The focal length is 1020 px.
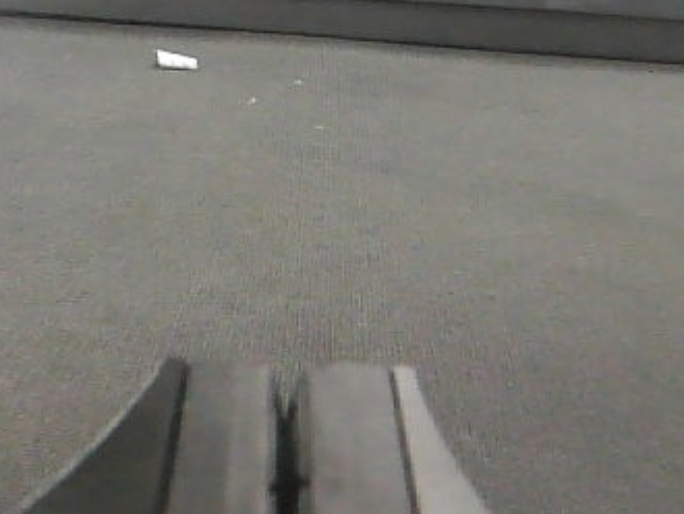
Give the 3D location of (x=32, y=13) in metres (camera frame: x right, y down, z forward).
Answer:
(-0.295, -0.233, 0.954)

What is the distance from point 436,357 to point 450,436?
0.06 m

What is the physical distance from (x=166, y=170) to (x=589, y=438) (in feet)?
1.04

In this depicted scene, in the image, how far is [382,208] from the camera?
587mm

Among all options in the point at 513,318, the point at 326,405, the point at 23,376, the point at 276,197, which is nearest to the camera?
the point at 326,405

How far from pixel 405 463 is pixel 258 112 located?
0.65 m

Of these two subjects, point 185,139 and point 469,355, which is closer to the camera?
point 469,355

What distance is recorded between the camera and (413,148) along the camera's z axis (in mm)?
695

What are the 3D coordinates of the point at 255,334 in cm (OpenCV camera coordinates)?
(-3.7, 3.3, 43.7)

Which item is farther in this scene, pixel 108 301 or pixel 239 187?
pixel 239 187

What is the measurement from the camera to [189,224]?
21.23 inches

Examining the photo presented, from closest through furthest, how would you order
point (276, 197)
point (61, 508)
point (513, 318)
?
point (61, 508) → point (513, 318) → point (276, 197)

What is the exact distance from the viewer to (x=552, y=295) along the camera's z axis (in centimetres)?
50.4

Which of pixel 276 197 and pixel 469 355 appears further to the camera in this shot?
pixel 276 197

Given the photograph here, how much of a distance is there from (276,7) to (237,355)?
61.6cm

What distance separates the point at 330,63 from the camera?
88.7 centimetres

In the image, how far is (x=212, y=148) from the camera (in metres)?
0.66

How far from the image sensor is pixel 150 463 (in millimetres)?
91

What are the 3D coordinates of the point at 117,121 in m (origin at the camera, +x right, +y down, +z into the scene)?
(-0.154, -0.093, 0.692)

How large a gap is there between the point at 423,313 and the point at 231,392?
1.214 ft

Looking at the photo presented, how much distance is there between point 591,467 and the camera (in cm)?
37.3

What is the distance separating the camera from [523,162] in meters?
0.69

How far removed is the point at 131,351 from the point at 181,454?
1.076ft
